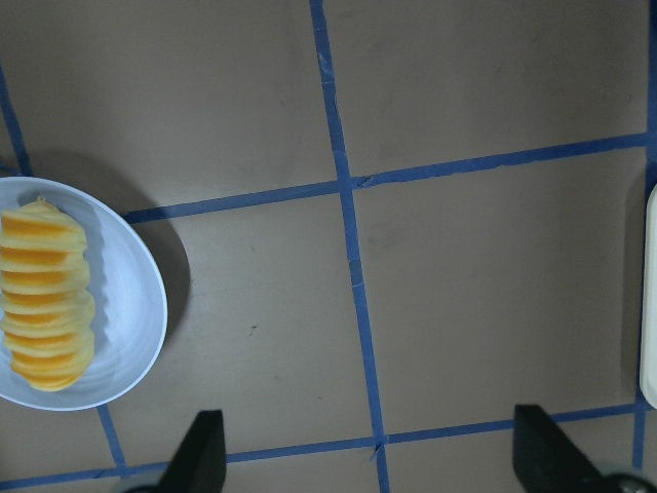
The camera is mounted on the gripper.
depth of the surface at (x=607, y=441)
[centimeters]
44.1 cm

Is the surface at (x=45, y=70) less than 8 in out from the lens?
no

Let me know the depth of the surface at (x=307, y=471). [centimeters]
45.2 cm

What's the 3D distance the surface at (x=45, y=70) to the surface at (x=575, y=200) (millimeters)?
418 mm

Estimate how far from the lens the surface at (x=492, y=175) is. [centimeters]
37.2 cm

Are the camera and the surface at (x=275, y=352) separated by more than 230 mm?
yes

